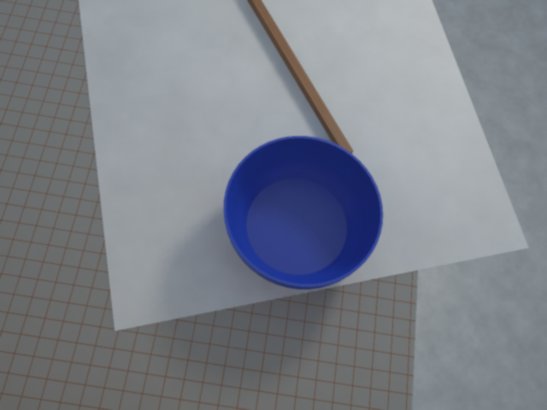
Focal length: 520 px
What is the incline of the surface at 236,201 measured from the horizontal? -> ~64°
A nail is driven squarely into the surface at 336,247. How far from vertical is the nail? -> ~1°
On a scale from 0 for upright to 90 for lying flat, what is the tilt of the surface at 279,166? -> ~33°
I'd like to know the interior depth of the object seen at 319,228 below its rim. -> ~5.0 cm
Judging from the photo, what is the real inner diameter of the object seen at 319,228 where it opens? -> ~13.5 cm
